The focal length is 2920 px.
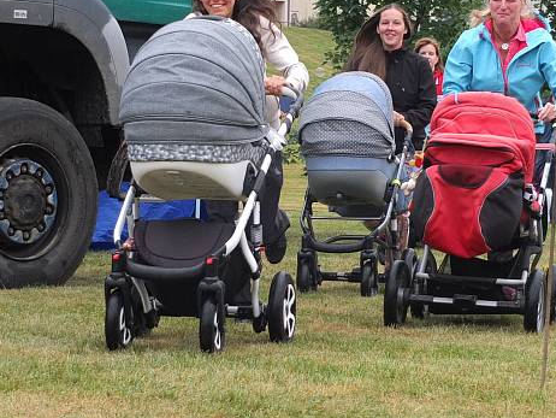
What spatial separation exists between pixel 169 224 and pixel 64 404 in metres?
2.93

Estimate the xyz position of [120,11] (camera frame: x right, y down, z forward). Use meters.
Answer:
(-1.04, -1.31, 19.38)

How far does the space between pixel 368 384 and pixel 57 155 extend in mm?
7286

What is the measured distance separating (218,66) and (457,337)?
236cm

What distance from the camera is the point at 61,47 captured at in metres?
19.1

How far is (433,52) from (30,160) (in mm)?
5103

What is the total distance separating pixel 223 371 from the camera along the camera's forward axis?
11.6 meters

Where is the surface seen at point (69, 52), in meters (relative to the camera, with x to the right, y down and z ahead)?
(-1.37, -1.03, 19.18)

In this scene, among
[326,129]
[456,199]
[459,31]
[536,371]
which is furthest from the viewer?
[459,31]

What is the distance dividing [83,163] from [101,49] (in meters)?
0.73

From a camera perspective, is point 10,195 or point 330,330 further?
point 10,195

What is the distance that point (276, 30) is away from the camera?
14.2 meters

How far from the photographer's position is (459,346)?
44.2 ft

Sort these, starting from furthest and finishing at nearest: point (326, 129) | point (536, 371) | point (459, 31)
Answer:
point (459, 31)
point (326, 129)
point (536, 371)

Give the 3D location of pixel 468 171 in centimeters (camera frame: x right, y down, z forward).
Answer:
(95, -19, 1453)

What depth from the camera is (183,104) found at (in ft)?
41.0

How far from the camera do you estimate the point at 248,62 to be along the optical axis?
1286 centimetres

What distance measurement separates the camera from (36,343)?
1318 centimetres

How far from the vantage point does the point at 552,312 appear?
15492 millimetres

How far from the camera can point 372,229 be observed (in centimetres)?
1994

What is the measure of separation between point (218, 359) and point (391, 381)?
3.66 feet

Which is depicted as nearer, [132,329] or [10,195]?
[132,329]

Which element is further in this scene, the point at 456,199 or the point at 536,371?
the point at 456,199
